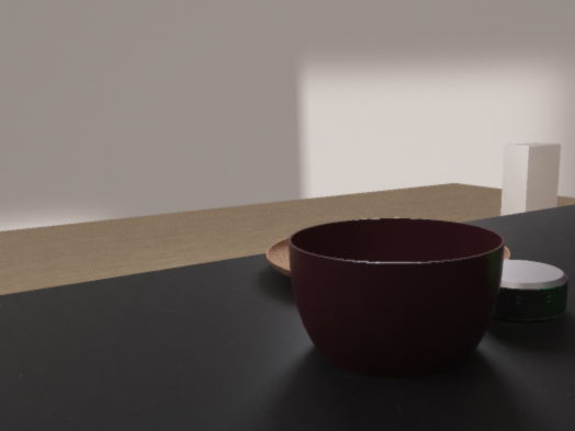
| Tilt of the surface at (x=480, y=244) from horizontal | 88° |
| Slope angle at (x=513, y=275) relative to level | 0° |
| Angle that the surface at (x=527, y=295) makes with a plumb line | 0° |
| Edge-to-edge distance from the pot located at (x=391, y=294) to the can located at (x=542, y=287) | 1.0 inches |
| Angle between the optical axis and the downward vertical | 80° |
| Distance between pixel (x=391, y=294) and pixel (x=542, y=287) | 7.0 inches |
